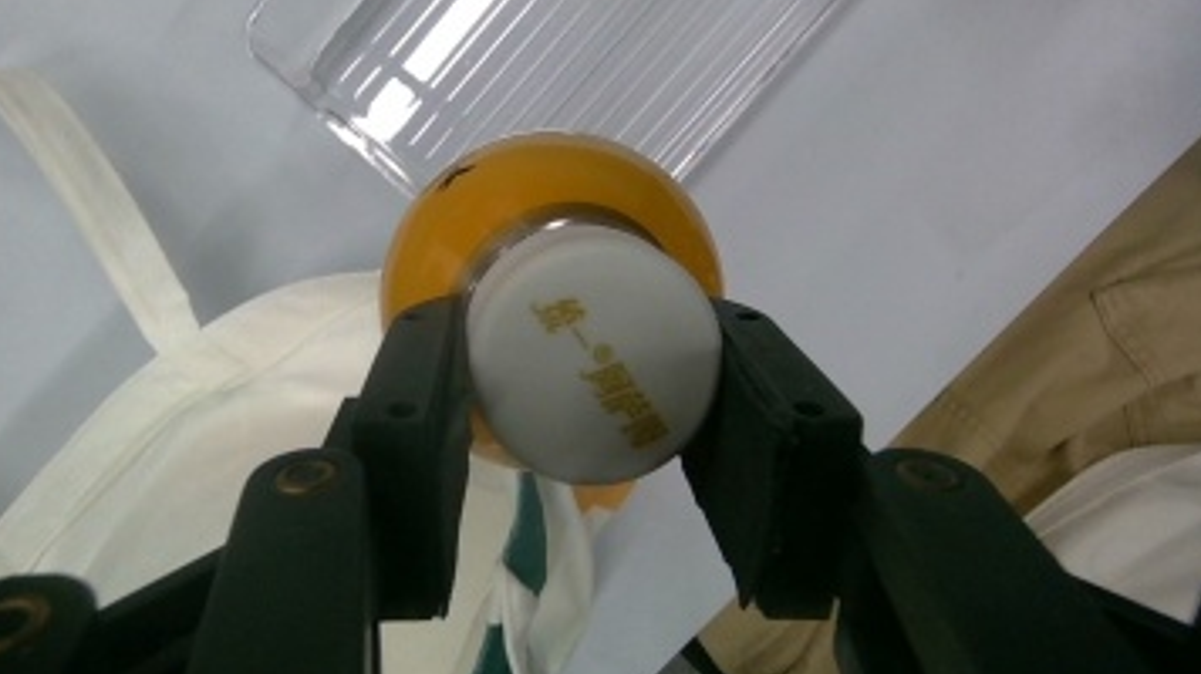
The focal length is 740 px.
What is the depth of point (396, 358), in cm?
8.7
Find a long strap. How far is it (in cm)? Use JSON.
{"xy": [86, 183], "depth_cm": 28.9}
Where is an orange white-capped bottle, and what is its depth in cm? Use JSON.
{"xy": [592, 247], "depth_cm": 8.7}
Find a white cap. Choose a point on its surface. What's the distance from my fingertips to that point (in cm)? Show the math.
Where the fingertips would meet: pixel (568, 358), depth ≈ 11.4 cm
White cap: pixel (592, 328), depth ≈ 8.9 cm
Ahead = object depth − fingertip depth = 8.9 − 11.4 = -2.5 cm
Right of the fingertips ≈ 0.1 cm
Down from the fingertips ≈ -0.5 cm
Total distance = √(ahead² + right² + down²) = √((-2.5)² + 0.1² + (-0.5)²) = 2.6 cm
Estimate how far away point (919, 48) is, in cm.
33.9
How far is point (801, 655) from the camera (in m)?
0.47
